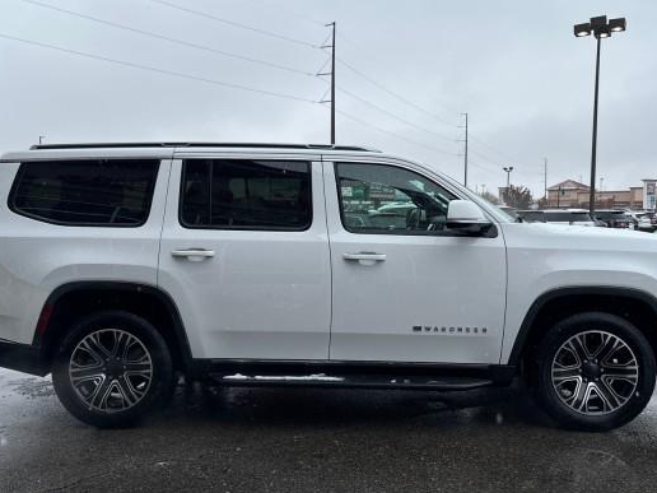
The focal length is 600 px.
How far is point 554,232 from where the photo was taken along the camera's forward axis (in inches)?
171

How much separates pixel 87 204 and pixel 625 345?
4.06 m

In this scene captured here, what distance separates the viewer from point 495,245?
4.27 metres

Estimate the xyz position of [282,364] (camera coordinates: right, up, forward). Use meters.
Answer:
(-0.34, -0.86, 4.38)

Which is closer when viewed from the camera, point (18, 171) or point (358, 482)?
point (358, 482)

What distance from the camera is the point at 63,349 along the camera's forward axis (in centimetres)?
440

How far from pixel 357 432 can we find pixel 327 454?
17.7 inches

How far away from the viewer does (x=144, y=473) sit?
3.72m

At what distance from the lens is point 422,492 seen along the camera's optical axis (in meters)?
3.45

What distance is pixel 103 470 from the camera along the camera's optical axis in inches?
148

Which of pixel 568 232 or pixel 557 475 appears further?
pixel 568 232

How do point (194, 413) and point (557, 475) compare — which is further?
point (194, 413)

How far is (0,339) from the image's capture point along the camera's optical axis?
14.6 feet

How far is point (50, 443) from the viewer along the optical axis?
421 cm

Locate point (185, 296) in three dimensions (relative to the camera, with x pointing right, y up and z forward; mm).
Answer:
(-1025, -355, 4322)

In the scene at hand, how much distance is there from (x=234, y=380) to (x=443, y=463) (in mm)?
1569

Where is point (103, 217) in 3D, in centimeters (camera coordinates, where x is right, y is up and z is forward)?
(-166, 22, 446)

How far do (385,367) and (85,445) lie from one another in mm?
2148

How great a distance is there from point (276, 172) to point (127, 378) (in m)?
1.88

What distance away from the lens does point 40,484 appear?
357cm

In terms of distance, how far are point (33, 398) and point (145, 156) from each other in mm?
2487
